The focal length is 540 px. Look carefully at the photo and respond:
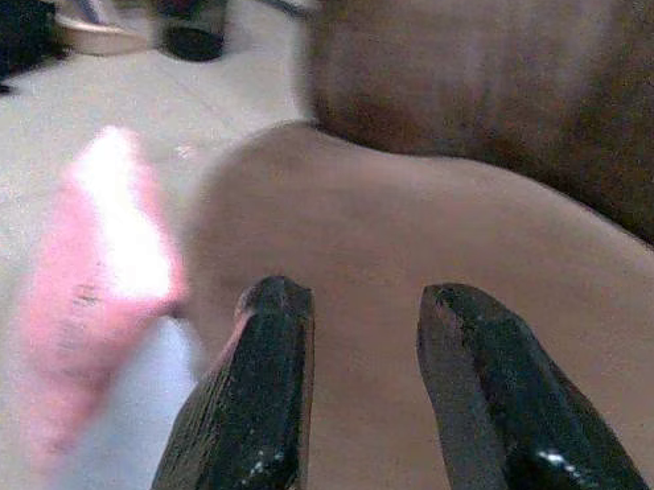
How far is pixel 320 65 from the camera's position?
57.7 centimetres

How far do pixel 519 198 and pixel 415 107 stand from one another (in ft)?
0.503

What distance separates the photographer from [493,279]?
0.448 metres

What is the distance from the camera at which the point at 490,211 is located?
0.538 metres

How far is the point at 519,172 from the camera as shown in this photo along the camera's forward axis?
660 mm

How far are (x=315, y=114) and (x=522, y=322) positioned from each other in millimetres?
563

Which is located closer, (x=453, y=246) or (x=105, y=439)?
(x=105, y=439)

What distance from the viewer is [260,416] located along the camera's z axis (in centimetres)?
6.0

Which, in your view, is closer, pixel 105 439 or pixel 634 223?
pixel 105 439

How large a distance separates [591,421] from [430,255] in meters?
0.396

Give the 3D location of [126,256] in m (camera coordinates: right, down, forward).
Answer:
(-0.175, 0.011, 0.463)

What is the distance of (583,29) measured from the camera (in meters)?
0.572

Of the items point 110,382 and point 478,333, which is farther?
point 110,382

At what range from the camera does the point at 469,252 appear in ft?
1.542

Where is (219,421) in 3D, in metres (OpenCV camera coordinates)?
(-0.012, 0.020, 0.060)

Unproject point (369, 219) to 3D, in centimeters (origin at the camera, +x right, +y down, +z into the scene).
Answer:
(3.8, -2.2, 48.0)

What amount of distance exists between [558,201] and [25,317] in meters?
0.593

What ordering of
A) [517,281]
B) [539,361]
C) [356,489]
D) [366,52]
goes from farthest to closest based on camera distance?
[366,52]
[517,281]
[356,489]
[539,361]

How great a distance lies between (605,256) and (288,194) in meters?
0.321

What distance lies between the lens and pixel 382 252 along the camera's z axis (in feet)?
1.466

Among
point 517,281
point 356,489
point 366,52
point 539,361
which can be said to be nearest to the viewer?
point 539,361

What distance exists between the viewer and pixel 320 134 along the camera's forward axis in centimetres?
61.4

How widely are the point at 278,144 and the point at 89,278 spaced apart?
0.794 ft
